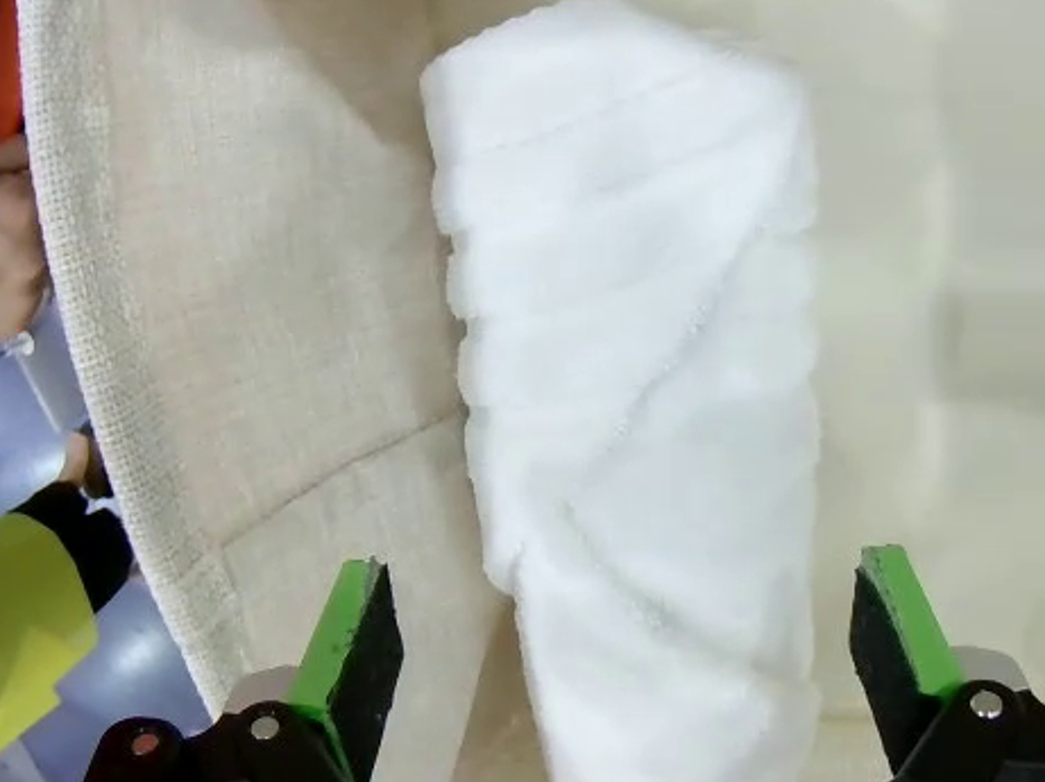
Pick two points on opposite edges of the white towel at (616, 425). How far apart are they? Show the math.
Physical span ≈ 8.0 cm
Edge pixels: (467, 443), (814, 403)
Apparent span = sqrt((814 - 467)^2 + (443 - 403)^2) = 349 px
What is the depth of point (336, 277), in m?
0.169
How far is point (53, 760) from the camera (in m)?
2.196
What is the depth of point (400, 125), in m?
0.185
